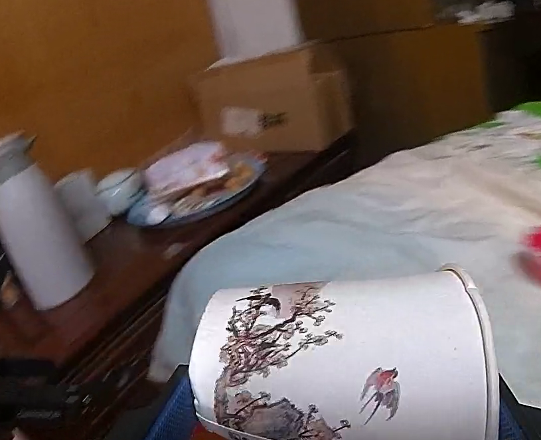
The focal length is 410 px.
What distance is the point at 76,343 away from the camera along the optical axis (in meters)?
0.551

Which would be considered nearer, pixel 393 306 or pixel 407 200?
pixel 393 306

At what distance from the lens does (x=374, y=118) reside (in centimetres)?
113.0

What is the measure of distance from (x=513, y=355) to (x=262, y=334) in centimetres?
18.5

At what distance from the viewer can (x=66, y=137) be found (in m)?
0.952

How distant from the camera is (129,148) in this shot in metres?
1.100

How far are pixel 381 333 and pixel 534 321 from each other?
196 mm

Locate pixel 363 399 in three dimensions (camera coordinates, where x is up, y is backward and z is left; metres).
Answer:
(-0.041, -0.086, -0.021)

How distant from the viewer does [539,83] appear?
161.9 cm

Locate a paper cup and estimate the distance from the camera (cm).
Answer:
(348, 367), 9.2 cm

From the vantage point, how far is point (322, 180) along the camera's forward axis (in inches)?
41.29

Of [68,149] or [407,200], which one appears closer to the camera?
[407,200]

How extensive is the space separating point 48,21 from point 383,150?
1013 mm

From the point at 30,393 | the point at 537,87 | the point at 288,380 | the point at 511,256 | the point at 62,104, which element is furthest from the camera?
the point at 537,87

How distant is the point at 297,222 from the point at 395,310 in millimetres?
332

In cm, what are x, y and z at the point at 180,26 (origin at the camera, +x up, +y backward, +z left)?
(61.0, -117.5, 30.0)

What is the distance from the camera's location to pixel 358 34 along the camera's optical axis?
104.6 centimetres

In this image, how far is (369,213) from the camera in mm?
410
